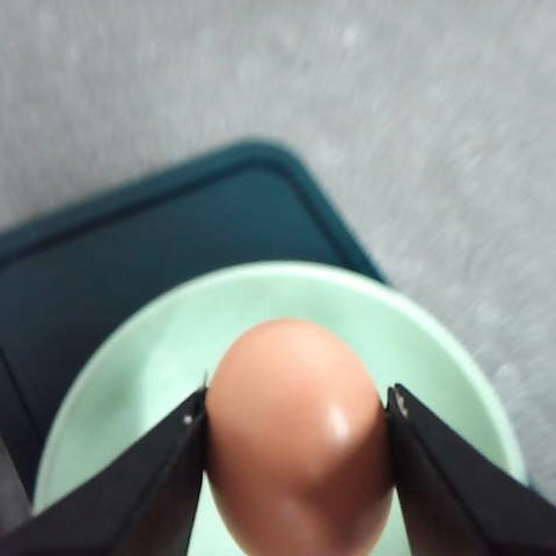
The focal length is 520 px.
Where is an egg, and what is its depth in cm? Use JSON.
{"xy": [300, 458], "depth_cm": 10.2}
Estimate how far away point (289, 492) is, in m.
0.102
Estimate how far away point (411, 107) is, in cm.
30.1
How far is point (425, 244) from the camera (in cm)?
26.5
